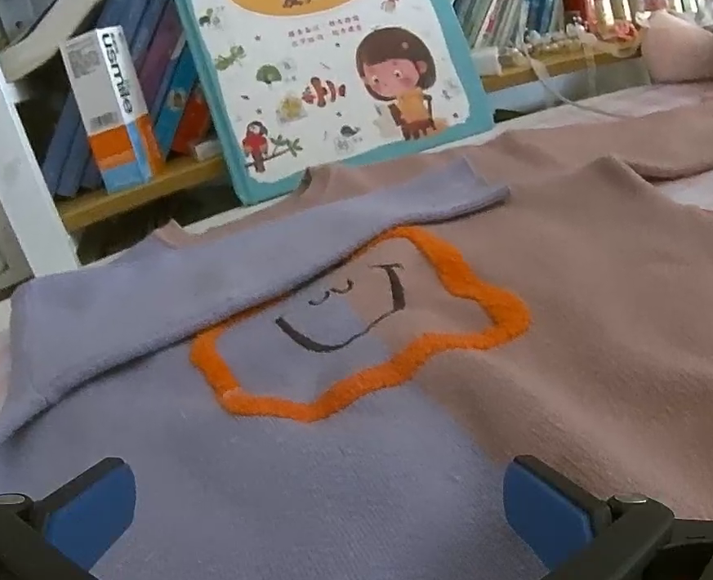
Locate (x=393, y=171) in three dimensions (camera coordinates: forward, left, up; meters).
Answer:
(0.453, -0.028, 0.089)

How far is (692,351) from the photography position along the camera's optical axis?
19.3 cm

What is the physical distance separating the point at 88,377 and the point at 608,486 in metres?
0.236

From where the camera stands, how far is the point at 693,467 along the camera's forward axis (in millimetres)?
146

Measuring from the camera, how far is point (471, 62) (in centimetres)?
53.6

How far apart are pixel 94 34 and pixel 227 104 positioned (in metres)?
0.130

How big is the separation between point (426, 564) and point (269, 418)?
0.089 metres

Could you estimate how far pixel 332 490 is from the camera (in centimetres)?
17.4

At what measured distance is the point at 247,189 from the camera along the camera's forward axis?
0.499 m

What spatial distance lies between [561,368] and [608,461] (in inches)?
2.33

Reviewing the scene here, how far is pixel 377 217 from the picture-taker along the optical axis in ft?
1.143

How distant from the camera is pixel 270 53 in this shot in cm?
49.4

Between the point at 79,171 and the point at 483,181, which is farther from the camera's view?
the point at 79,171

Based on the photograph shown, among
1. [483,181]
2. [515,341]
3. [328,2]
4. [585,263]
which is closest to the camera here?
[515,341]

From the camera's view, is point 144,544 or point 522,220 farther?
point 522,220

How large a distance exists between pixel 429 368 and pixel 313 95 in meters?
0.352

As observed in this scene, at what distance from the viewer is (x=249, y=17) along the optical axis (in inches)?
19.16

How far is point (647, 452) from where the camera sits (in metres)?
0.155

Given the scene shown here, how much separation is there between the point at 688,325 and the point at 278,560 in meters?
0.166

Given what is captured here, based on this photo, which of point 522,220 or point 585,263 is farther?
point 522,220

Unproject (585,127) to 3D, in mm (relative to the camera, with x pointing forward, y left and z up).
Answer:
(456, -185, 132)

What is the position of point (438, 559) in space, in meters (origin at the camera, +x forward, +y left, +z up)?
(0.144, -0.021, -0.068)

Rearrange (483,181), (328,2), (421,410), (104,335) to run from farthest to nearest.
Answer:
(328,2) > (483,181) > (104,335) > (421,410)
